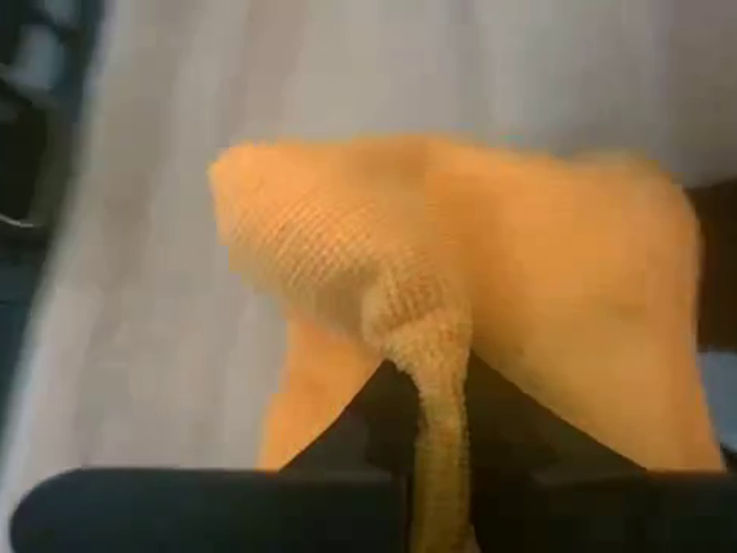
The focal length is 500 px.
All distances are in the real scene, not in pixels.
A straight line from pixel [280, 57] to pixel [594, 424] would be 15 cm long.
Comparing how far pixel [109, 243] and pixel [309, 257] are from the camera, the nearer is pixel [309, 257].
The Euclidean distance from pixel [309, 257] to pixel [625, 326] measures 6 cm.
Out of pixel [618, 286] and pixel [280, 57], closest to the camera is pixel [618, 286].
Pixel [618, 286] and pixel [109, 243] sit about 15 cm from each other.
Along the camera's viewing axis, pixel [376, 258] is 9 cm out.
